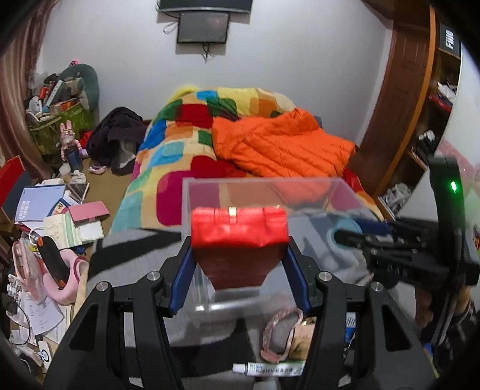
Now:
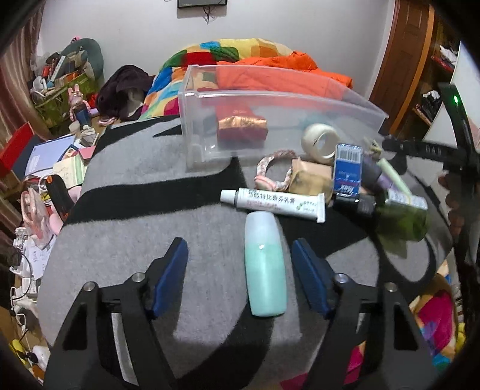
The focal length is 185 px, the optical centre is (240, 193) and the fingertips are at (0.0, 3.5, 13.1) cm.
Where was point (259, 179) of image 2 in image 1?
[265, 355]
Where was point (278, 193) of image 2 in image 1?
[280, 366]
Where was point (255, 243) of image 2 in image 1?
out of view
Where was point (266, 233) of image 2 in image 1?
out of view
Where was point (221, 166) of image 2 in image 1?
[228, 329]
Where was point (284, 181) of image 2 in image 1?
[286, 348]
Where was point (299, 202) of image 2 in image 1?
[296, 369]
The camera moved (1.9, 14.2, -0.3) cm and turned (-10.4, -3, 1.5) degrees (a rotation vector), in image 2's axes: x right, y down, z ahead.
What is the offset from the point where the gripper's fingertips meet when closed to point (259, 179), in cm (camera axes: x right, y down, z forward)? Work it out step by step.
In image 1: (265, 355)
Lens distortion: too large to triangulate
Depth ≈ 15.4 cm
Right of the camera = (x − centre x) × depth ÷ focal length = (259 − 240) × 15.4 ÷ 185 = 1.6 cm
Down from the camera = (y − centre y) × depth ÷ focal length = (179 − 193) × 15.4 ÷ 185 = -1.2 cm
Offset = (right, down, depth) − fingertips = (1.6, -1.2, 15.4) − (0.0, 3.5, 13.1) = (1.6, -4.7, 2.3) cm
Between the fingers? no
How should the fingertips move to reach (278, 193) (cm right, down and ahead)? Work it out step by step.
In image 1: (280, 366)
Lens distortion: too large to triangulate
Depth ≈ 14.3 cm
Right of the camera = (x − centre x) × depth ÷ focal length = (278 − 240) × 14.3 ÷ 185 = 2.9 cm
Down from the camera = (y − centre y) × depth ÷ focal length = (193 − 193) × 14.3 ÷ 185 = 0.0 cm
Offset = (right, down, depth) − fingertips = (2.9, 0.0, 14.3) − (0.0, 3.5, 13.1) = (2.9, -3.5, 1.2) cm
Between the fingers? no
